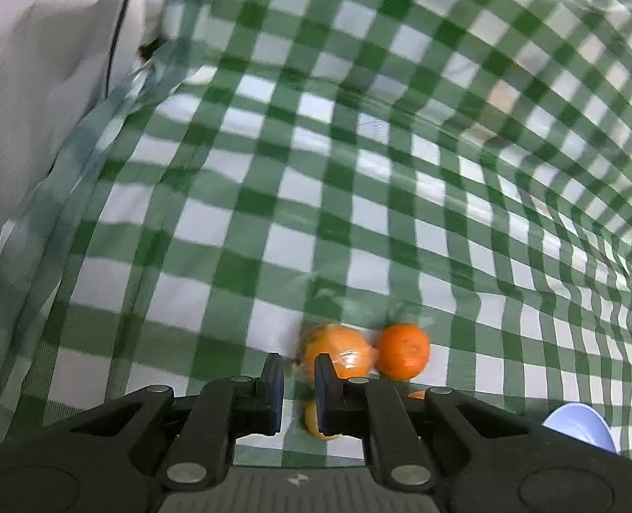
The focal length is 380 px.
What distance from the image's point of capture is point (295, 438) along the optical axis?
20.6 cm

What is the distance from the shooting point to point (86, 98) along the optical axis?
22.7cm

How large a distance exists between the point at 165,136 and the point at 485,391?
33.2cm

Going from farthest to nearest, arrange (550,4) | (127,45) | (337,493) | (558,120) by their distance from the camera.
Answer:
(558,120) → (550,4) → (127,45) → (337,493)

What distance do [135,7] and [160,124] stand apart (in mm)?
103

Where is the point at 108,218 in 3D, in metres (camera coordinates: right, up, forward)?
(-0.135, 0.026, 0.222)

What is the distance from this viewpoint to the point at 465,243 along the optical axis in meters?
0.346

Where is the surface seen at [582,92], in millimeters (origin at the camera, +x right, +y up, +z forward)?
(318, 198, 340)

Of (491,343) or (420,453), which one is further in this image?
(491,343)

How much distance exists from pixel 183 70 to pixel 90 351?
24.5 centimetres

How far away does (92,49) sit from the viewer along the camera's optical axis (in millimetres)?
204

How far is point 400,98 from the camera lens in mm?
375

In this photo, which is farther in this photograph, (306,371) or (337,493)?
(306,371)

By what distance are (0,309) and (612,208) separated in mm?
709

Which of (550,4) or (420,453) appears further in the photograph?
(550,4)

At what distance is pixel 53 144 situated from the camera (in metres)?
0.195

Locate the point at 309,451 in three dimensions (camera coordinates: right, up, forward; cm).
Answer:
(-0.3, -11.6, 20.5)

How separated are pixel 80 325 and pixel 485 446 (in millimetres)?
209

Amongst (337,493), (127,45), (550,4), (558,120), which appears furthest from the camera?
(558,120)

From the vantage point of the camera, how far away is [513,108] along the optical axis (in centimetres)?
37.2

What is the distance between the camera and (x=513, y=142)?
1.320 feet

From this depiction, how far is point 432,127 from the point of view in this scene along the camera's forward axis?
1.308 ft

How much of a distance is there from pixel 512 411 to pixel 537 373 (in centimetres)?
5.3
